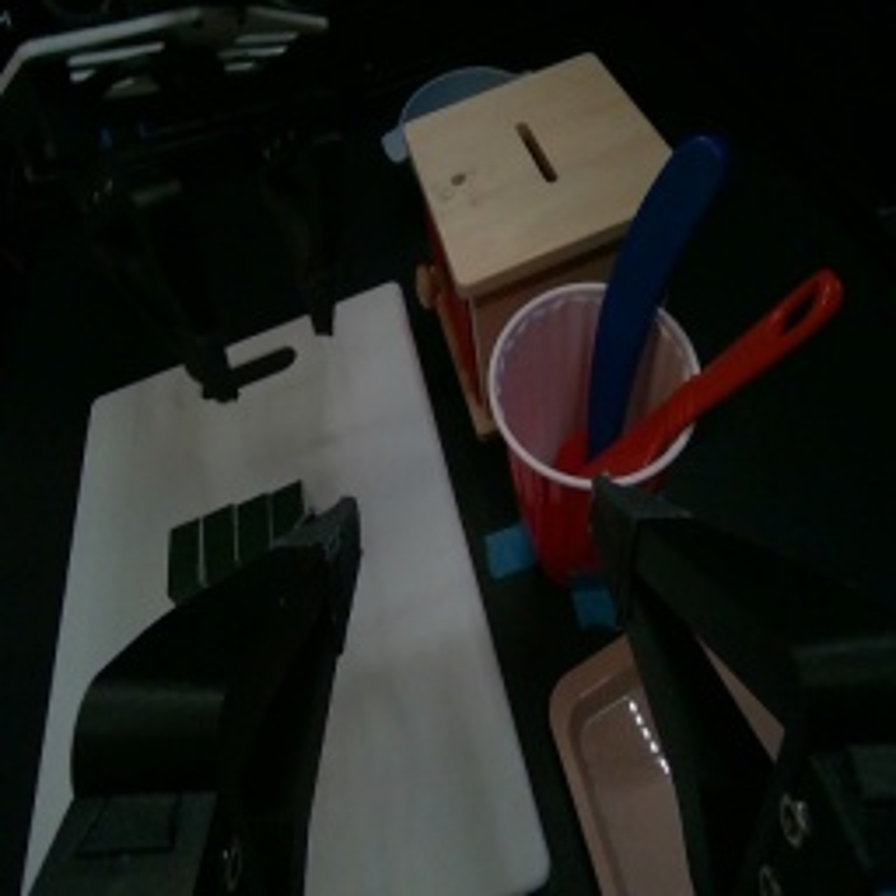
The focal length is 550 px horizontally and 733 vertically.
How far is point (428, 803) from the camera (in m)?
0.283
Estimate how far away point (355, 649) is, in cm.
32.9
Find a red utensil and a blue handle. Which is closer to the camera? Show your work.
Red utensil: pixel (813, 302), depth: about 20.1 cm
Blue handle: pixel (673, 208), depth: about 24.7 cm
Depths: 20.1 < 24.7
Closer: red utensil
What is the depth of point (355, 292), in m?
0.493
